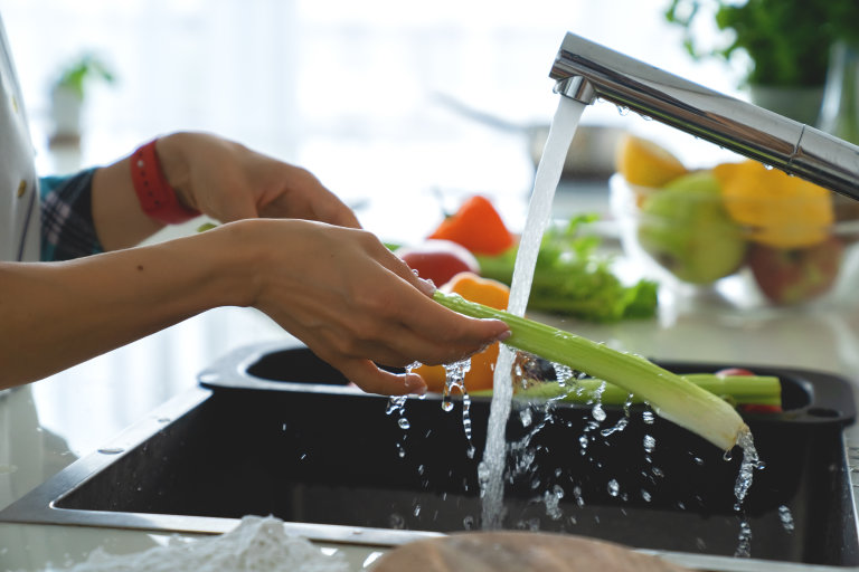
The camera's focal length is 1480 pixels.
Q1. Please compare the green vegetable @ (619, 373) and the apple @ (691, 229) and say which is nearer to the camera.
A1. the green vegetable

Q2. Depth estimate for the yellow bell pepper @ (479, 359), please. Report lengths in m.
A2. 0.943 meters

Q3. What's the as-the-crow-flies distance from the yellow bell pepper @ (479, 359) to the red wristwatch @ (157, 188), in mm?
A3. 247 millimeters

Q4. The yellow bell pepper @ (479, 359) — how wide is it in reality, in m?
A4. 0.074 meters

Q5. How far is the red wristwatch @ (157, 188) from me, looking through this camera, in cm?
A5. 99.4 centimeters

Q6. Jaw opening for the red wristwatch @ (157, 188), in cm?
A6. 2.3 centimeters

